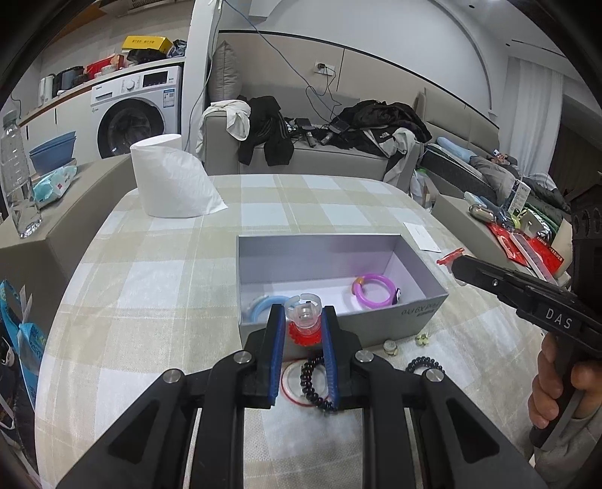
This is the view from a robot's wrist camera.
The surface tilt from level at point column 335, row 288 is 4°.
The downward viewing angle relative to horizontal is 36°.
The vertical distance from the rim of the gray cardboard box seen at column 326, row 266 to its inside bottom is 6.0 cm.
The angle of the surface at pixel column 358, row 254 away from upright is 4°.
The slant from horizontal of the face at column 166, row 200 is 80°.
